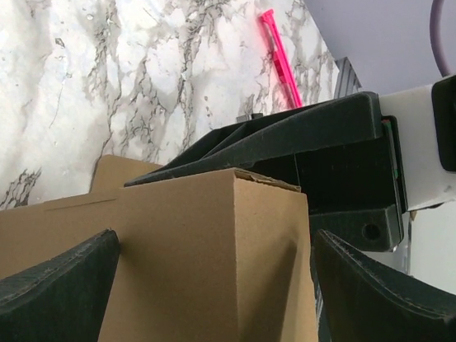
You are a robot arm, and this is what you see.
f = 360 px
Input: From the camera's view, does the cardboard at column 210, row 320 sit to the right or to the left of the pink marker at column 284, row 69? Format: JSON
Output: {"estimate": "left"}
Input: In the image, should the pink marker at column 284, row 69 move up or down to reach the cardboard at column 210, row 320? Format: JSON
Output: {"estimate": "down"}
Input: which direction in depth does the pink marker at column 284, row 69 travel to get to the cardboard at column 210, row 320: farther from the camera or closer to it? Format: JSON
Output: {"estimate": "closer"}
